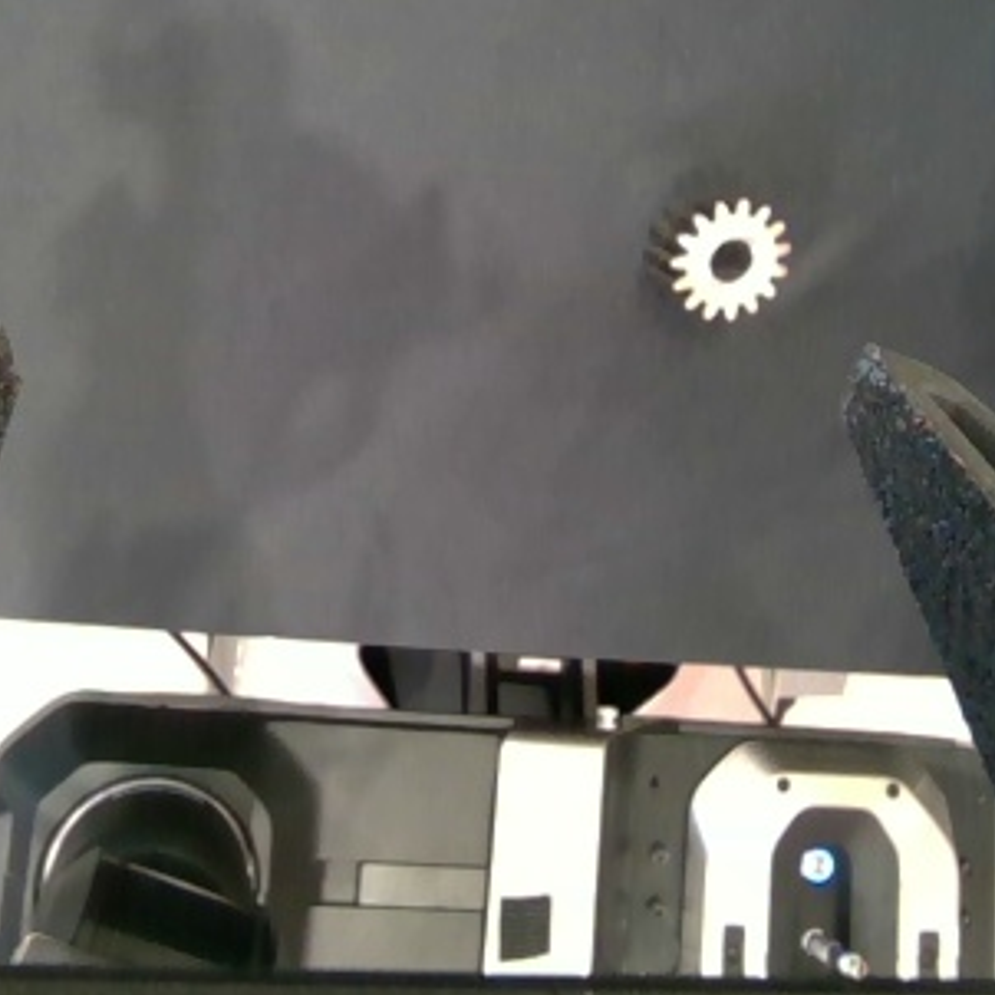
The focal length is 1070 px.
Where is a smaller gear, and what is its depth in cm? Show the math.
Pixel: (719, 245)
Endpoints: (656, 275), (789, 247)
Size in the image = √((789 - 656)² + (275 - 247)²) = 136 px
True size ≈ 4.5 cm
Depth = focal length · true size / size in the image = 1070 · 4.5 / 136 = 35.4 cm
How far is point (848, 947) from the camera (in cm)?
53.9
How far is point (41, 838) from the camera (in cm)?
45.3
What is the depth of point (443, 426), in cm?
40.2
